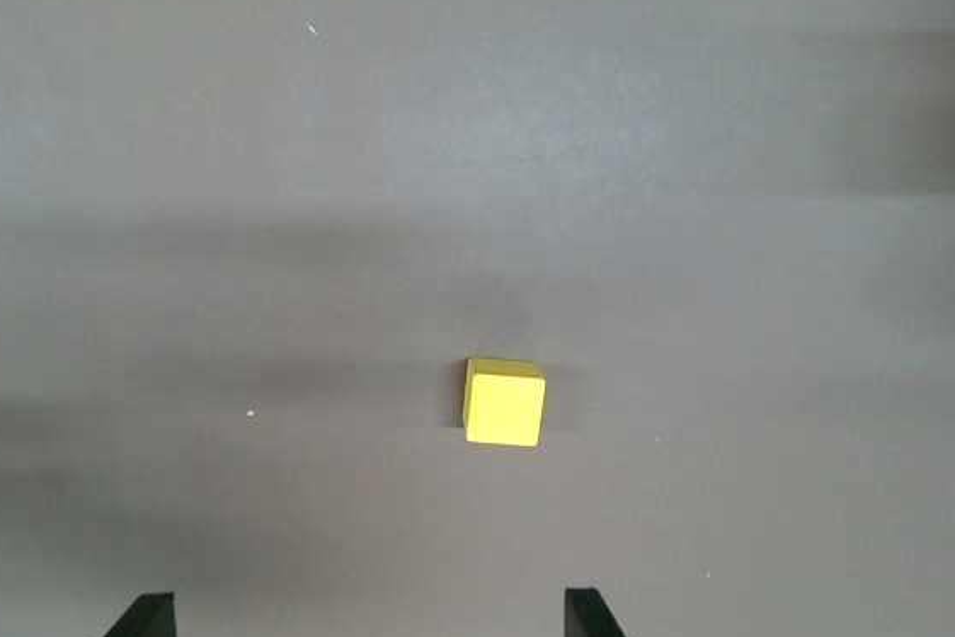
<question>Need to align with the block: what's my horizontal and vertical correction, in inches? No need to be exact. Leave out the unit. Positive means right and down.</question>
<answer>+3, +0</answer>
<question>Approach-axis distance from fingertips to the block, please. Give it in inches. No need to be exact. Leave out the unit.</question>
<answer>11</answer>
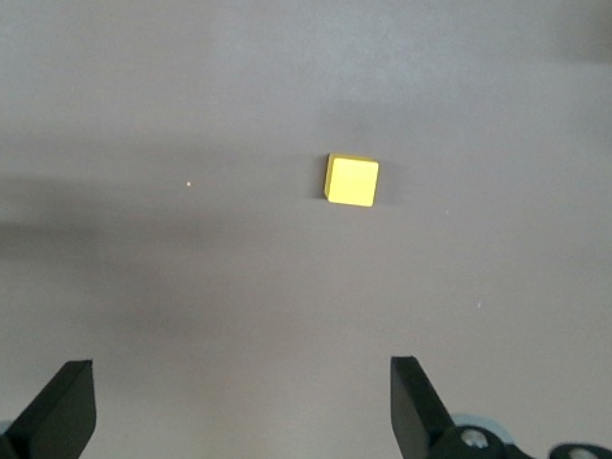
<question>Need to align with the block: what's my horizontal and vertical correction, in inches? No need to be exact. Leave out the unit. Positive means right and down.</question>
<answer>+4, -1</answer>
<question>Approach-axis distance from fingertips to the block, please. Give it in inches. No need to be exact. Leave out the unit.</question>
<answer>15</answer>
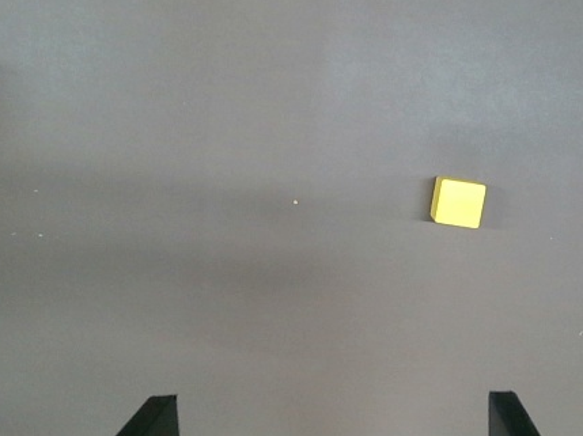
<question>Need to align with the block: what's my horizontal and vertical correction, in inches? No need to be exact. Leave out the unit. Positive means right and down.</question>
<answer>+4, -1</answer>
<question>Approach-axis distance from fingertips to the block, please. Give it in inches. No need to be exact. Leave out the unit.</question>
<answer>17</answer>
